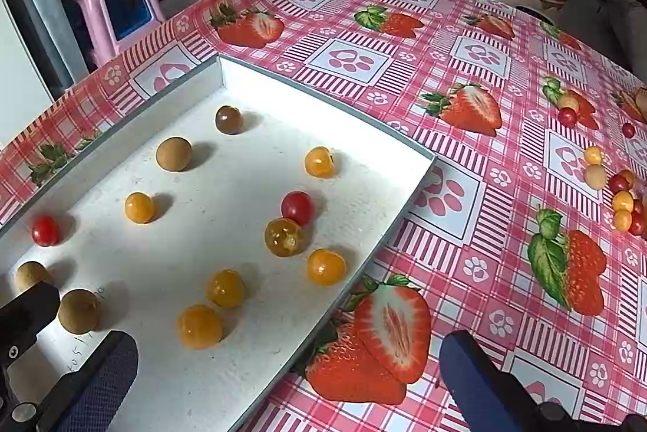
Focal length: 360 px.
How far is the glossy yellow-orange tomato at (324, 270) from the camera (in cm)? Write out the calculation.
Physical size ≈ 2.0 cm
Opposite edges: (321, 285), (330, 250)
Apparent size = √((330 - 321)² + (285 - 250)²) = 36 px
Depth = focal length × physical size / apparent size = 360 × 2.0 / 36 = 20.0 cm
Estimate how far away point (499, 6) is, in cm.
45.1
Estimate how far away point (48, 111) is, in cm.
23.3
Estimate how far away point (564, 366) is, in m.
0.180
